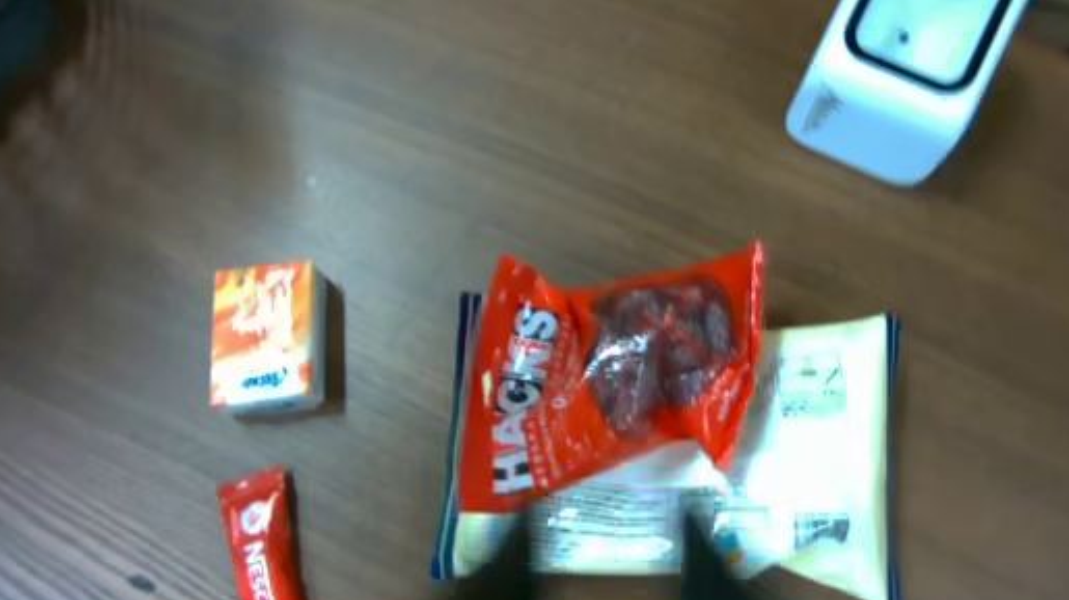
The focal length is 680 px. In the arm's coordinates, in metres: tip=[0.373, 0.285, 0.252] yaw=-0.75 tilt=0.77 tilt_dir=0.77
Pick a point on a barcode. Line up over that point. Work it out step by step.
Barcode: pixel (814, 524)
Where the gripper would land: (587, 513)
Offset right in the picture ≈ 0.102 m
Offset up in the picture ≈ -0.004 m
Picture right, in the arm's axes = (cos(yaw), sin(yaw)) = (cos(-0.75), sin(-0.75)) = (0.732, -0.682)
Picture up, in the arm's axes = (-sin(yaw), cos(yaw)) = (0.682, 0.732)
Move = offset right × picture right + offset up × picture up = 0.102 × (0.732, -0.682) + (-0.004) × (0.682, 0.732) = (0.072, -0.072) m
Target = tip + move = (0.373, 0.285) + (0.072, -0.072) = (0.445, 0.213) m
Distance to move = √(0.072² + (-0.072)²) = 0.102 m
Lined up before moving (within 0.02 m)? 0.102 ≥ 0.02, so no
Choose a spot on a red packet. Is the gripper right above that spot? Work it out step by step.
Red packet: pixel (252, 499)
Where the gripper would land: (587, 513)
Offset right in the picture ≈ -0.166 m
Offset up in the picture ≈ 0.005 m
Picture right, in the arm's axes = (cos(yaw), sin(yaw)) = (cos(-0.75), sin(-0.75)) = (0.732, -0.682)
Picture up, in the arm's axes = (-sin(yaw), cos(yaw)) = (0.682, 0.732)
Move = offset right × picture right + offset up × picture up = -0.166 × (0.732, -0.682) + 0.005 × (0.682, 0.732) = (-0.118, 0.117) m
Target = tip + move = (0.373, 0.285) + (-0.118, 0.117) = (0.255, 0.402) m
Distance to move = √((-0.118)² + 0.117²) = 0.166 m
Lined up (within 0.02 m)? 0.166 ≥ 0.02, so no
